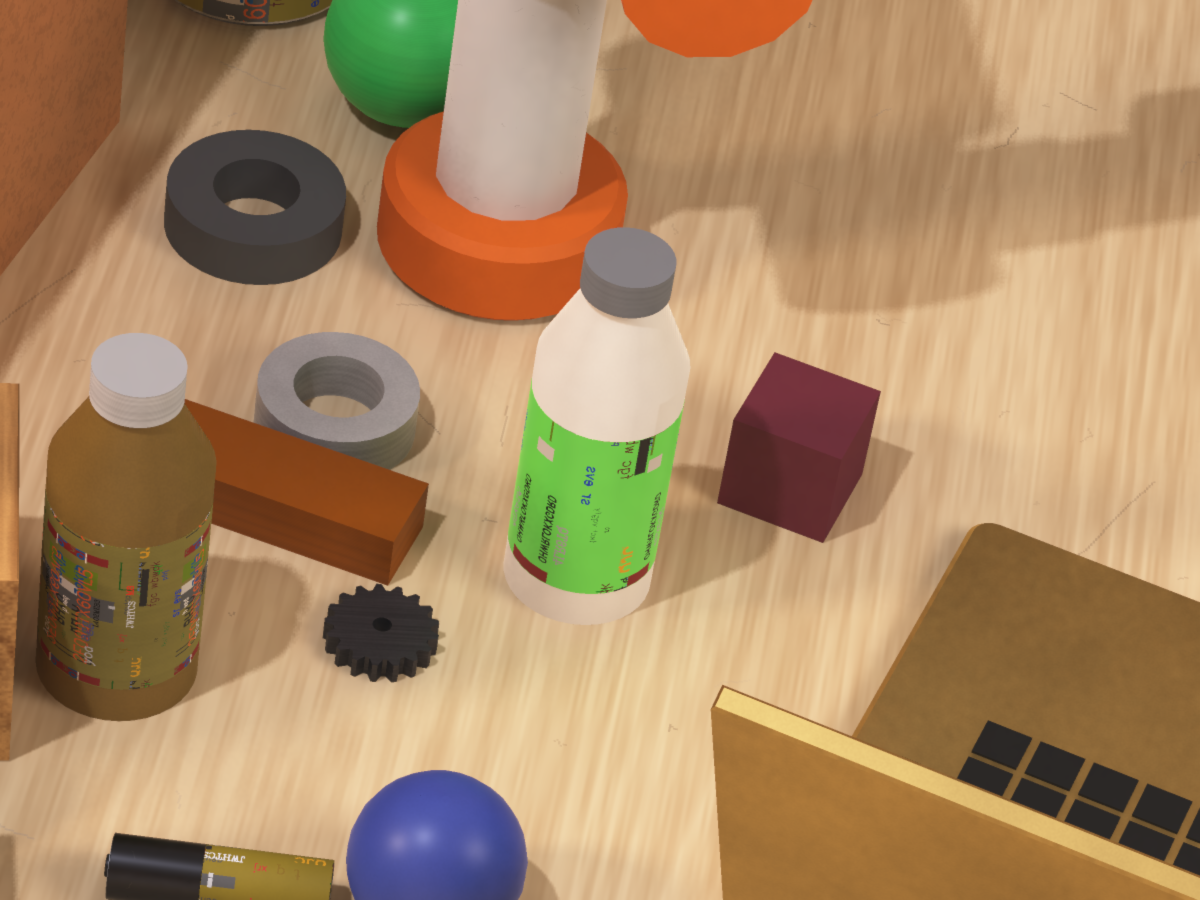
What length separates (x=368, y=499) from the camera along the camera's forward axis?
1.562m

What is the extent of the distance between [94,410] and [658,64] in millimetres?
423

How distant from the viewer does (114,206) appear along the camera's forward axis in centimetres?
168.9

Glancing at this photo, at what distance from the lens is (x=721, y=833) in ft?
4.416

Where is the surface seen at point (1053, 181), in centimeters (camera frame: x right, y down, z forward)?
(17.5, -10.4, 176.9)

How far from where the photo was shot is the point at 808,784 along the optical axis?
127.9cm

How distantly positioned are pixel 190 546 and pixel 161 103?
0.322 m

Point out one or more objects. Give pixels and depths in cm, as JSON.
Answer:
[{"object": "bottle", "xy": [600, 437], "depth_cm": 150.1}]

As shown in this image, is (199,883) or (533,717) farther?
(533,717)

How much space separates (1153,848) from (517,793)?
20.9cm

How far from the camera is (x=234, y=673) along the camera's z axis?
1.523 m

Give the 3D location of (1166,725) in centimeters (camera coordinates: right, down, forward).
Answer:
(19.1, 9.3, 154.3)

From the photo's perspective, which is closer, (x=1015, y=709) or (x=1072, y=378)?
(x=1015, y=709)

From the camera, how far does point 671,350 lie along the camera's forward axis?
149.7cm

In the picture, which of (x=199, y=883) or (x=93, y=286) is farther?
(x=93, y=286)

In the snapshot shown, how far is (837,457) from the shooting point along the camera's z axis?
157.8 centimetres

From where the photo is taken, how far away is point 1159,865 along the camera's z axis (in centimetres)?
123.4

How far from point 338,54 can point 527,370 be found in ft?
0.496
